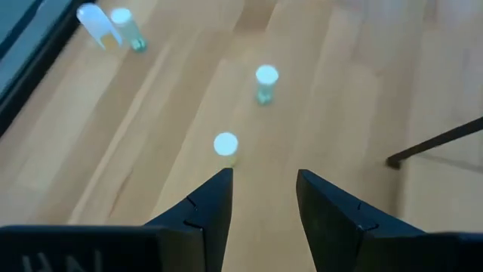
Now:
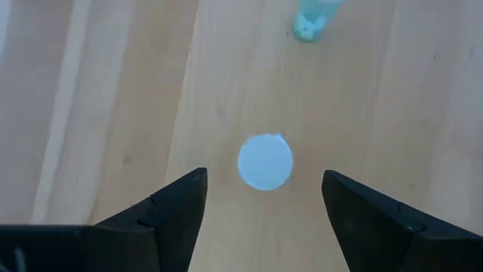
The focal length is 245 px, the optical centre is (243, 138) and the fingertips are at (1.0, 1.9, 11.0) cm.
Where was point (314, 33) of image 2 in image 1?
[265, 100]
